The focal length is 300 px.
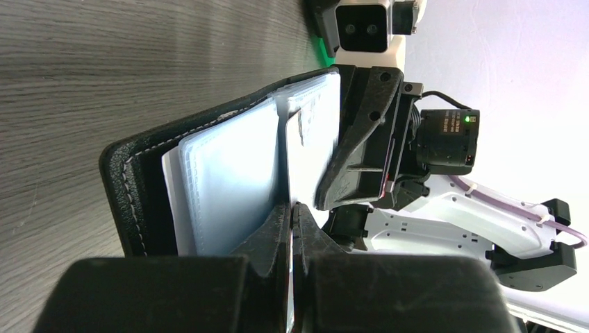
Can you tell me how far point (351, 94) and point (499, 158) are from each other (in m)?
0.66

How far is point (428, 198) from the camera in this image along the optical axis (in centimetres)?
35.7

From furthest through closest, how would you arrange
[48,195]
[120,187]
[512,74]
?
[512,74], [48,195], [120,187]

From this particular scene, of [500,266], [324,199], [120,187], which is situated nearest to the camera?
[120,187]

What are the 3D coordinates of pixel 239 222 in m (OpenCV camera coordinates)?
(-0.021, 0.021, 0.116)

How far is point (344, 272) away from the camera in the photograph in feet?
0.11

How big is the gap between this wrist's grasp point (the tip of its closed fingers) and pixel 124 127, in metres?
0.10

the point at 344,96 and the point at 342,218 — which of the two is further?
the point at 342,218

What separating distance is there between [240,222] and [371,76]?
0.520 feet

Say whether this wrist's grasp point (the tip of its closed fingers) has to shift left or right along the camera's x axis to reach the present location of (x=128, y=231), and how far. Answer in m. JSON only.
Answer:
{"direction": "left", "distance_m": 0.043}

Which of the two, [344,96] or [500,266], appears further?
[500,266]

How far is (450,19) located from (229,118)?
2.442 ft

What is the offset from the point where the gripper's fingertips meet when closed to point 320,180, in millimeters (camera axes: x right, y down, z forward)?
(19, -10, 38)

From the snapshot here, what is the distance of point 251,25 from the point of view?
259mm

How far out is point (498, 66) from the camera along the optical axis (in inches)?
25.96

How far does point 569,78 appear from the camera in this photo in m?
0.62

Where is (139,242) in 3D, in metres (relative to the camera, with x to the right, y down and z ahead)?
(-0.043, 0.021, 0.084)

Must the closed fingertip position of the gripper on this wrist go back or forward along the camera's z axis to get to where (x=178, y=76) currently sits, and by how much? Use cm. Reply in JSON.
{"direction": "forward", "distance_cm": 4.0}

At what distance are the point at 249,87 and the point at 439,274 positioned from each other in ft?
0.90

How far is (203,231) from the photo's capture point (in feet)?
0.32

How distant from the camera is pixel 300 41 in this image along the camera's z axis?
38.7 centimetres

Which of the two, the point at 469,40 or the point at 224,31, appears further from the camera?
the point at 469,40

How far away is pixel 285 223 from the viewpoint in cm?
10.8

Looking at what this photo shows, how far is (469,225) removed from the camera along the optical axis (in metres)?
0.38

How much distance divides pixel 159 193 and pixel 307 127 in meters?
0.09

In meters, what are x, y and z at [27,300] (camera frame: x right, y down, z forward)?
(-0.120, 0.059, 0.133)

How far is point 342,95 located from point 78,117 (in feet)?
0.55
